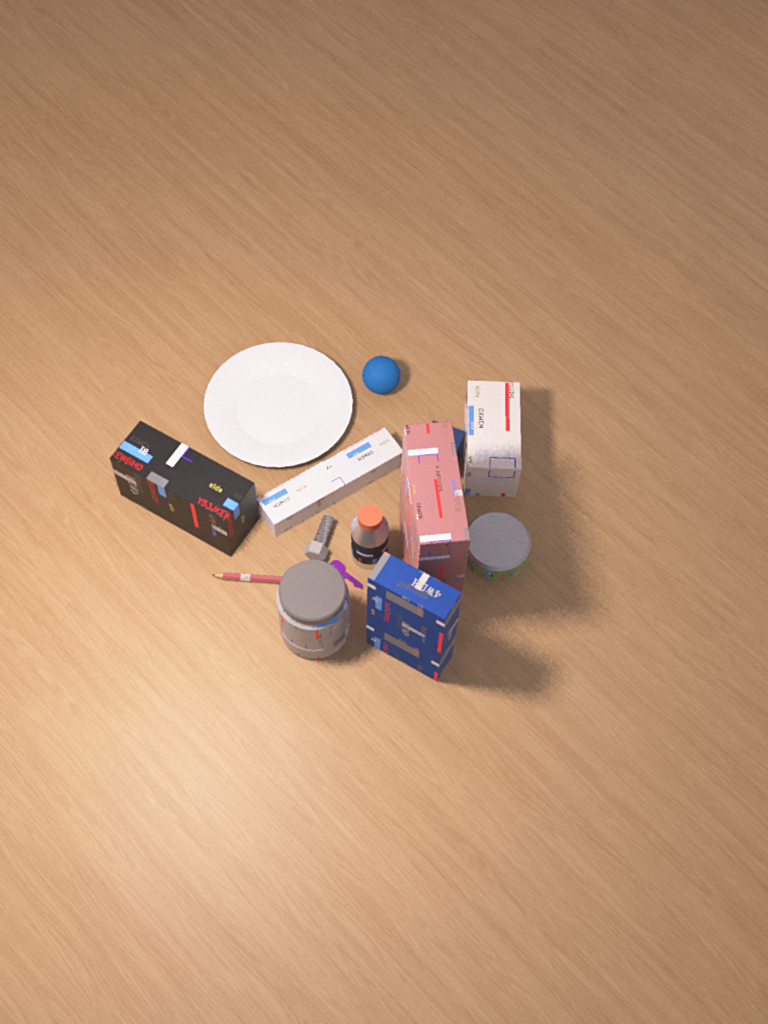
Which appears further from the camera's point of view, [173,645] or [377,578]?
[173,645]

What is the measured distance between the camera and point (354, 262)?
1958mm

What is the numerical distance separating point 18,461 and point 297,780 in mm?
570

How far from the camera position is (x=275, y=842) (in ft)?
5.11

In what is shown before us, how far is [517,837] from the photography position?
156.4cm

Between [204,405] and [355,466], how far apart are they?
0.23m

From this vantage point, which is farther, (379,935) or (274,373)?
(274,373)

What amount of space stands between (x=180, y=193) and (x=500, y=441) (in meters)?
0.65

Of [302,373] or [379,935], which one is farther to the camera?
[302,373]

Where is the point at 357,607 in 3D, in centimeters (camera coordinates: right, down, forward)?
(-3.3, 11.9, 169.9)

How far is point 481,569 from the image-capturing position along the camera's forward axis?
1.70 metres

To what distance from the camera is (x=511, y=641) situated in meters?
1.68

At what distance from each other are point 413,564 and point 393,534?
14.9 centimetres

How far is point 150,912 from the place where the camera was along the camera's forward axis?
4.976 feet

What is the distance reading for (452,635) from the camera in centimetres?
159.3

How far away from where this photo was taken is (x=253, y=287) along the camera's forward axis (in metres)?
1.93

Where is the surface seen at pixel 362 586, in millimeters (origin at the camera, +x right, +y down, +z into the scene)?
(-27, 93, 1709)
